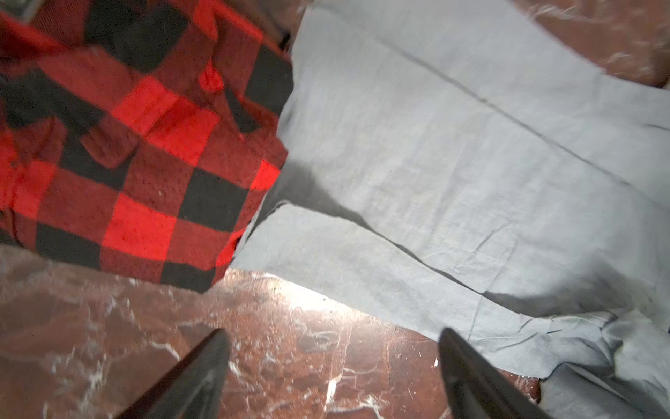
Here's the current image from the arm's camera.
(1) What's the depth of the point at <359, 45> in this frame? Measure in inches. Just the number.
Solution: 8.7
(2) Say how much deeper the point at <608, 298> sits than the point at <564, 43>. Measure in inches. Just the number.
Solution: 2.7
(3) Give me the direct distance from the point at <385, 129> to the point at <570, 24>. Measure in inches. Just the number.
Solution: 8.7
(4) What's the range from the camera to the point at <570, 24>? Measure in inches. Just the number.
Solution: 9.6
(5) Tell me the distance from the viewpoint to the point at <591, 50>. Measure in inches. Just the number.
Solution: 10.0
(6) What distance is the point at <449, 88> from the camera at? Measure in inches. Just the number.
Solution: 9.4
